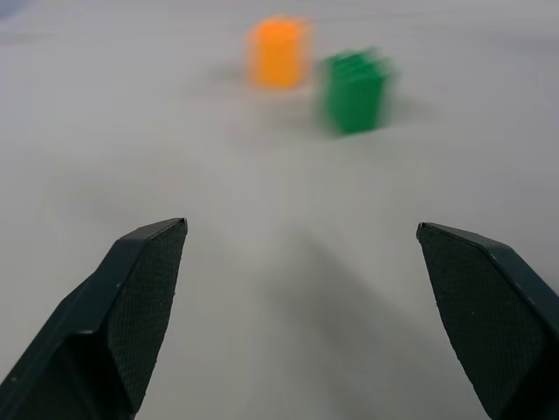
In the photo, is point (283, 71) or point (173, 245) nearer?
point (173, 245)

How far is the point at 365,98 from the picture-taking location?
0.664ft

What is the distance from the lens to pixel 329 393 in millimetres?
94

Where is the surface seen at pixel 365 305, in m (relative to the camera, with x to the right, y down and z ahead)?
(0.031, 0.034, 0.123)

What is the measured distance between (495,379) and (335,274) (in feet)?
0.236

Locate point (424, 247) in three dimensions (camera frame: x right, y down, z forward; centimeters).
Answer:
(4.3, 1.1, 10.0)

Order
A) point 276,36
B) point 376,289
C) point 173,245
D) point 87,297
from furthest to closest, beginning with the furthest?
1. point 276,36
2. point 376,289
3. point 173,245
4. point 87,297

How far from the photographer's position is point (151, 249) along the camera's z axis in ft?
0.248

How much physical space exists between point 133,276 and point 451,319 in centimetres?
7.5

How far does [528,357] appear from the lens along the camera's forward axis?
6.0 centimetres

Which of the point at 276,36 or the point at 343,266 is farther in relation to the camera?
the point at 276,36

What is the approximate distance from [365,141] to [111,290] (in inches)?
6.71

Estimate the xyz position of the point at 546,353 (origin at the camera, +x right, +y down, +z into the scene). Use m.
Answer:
(0.045, 0.024, 0.057)

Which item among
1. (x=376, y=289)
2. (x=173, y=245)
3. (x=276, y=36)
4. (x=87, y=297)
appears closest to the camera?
(x=87, y=297)

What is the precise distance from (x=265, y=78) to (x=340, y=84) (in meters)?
0.077

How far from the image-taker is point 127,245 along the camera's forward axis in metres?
0.073

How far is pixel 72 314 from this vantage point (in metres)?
0.058

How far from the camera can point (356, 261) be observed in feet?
0.456

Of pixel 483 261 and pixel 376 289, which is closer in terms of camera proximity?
pixel 483 261

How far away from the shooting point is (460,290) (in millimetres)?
81

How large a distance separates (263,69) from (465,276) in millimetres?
220

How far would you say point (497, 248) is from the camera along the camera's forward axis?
7.3cm

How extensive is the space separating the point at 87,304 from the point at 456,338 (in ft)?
0.265
